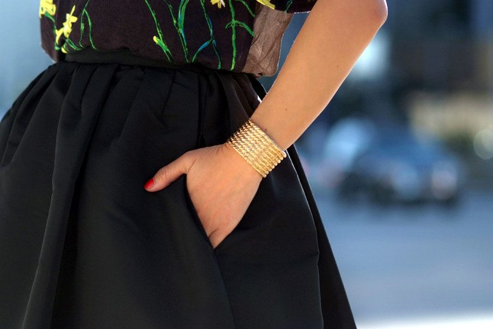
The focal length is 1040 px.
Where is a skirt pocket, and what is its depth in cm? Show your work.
Position in the image: (194, 212)
Edge pixels: (180, 178), (212, 250)
Size in the image = √((212 - 180)² + (250 - 178)²) = 79 px
Actual size ≈ 8.5 cm
Distance = focal length × actual size / size in the image = 1040 × 8.5 / 79 = 111.9 cm
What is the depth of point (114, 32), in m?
1.186
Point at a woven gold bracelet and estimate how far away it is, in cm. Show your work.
Position in the image: (256, 147)
Edge pixels: (237, 130), (275, 165)
Size in the image = √((275 - 237)² + (165 - 130)²) = 52 px
Actual size ≈ 5.7 cm
Distance = focal length × actual size / size in the image = 1040 × 5.7 / 52 = 114.0 cm
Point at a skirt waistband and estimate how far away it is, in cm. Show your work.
Position in the image: (149, 62)
Edge pixels: (66, 54), (259, 81)
Size in the image = √((259 - 66)² + (81 - 54)²) = 195 px
Actual size ≈ 22.8 cm
Distance = focal length × actual size / size in the image = 1040 × 22.8 / 195 = 121.6 cm
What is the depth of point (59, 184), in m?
1.120
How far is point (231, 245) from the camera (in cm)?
113.3
